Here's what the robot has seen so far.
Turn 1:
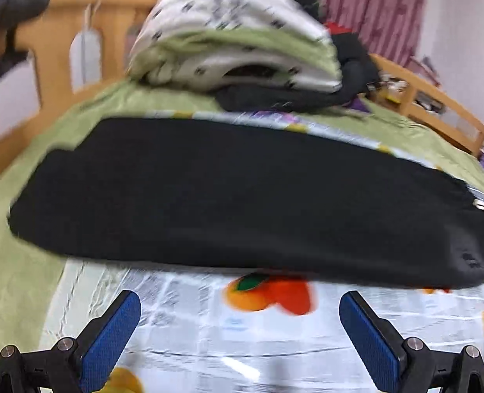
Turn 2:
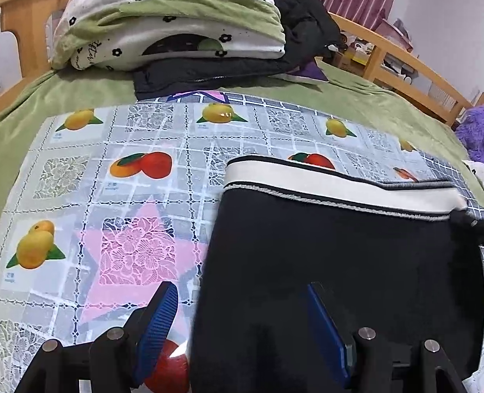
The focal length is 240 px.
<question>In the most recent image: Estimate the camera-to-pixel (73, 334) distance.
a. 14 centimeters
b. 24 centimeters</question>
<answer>a</answer>
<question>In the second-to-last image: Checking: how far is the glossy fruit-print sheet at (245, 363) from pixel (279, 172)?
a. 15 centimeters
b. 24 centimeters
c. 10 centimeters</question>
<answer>b</answer>
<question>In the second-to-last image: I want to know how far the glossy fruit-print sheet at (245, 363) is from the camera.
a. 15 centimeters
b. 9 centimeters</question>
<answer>a</answer>
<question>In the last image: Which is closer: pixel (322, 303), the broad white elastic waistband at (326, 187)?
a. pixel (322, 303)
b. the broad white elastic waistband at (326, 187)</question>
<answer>a</answer>
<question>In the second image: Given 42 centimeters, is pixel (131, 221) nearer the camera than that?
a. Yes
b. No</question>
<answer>a</answer>
